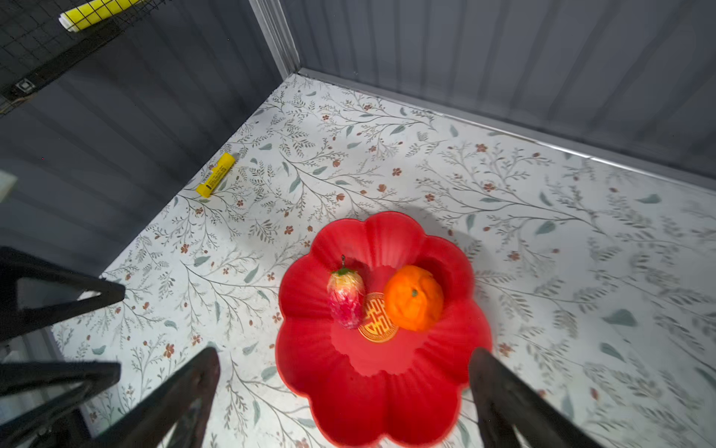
Considering only the image's vertical axis, the way the red-yellow strawberry-like fruit seen at (345, 298) lies from the red flower-shaped fruit bowl seen at (367, 407) is up.
From the red flower-shaped fruit bowl seen at (367, 407), the jaws are off to the left as seen in the photo.
